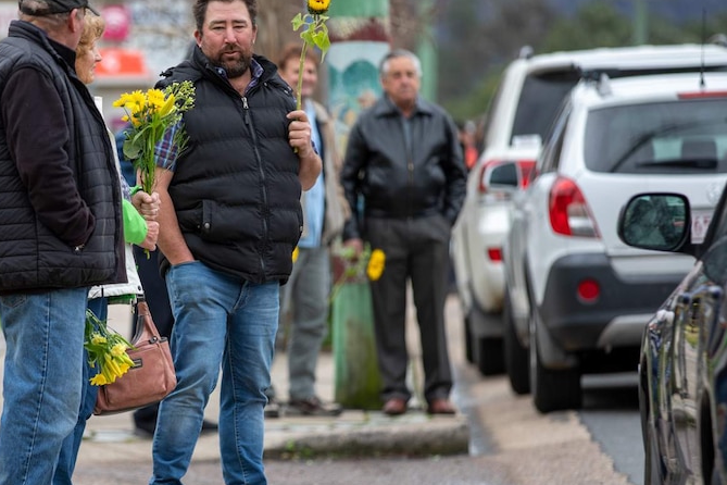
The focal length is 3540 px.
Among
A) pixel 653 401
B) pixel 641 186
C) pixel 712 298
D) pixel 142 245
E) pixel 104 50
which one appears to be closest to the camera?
pixel 712 298

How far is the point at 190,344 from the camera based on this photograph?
37.2ft

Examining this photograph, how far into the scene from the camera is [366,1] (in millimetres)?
19990

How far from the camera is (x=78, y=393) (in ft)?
33.8

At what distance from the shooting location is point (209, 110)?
449 inches

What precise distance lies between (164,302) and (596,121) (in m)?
2.59

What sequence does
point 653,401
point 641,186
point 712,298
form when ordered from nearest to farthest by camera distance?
point 712,298
point 653,401
point 641,186

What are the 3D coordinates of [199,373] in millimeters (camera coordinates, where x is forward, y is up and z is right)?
(11360, -421, -527)

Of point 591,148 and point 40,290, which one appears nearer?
point 40,290

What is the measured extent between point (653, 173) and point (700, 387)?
35.1ft

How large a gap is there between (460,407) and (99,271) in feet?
42.7

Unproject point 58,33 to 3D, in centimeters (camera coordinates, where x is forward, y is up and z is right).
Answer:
(1015, 60, -88)

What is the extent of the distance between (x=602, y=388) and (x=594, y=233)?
4493 mm

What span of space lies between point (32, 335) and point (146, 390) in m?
0.87

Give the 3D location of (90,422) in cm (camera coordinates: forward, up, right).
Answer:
(2057, -105, -159)

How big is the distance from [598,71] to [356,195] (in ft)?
5.61

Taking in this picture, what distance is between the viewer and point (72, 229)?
9772 mm

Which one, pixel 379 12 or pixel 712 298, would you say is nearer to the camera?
pixel 712 298

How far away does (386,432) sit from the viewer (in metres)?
17.9

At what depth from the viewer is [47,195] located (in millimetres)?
9609

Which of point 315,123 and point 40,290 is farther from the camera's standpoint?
point 315,123

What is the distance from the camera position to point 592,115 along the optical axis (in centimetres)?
1844

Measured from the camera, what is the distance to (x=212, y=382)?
37.6 feet
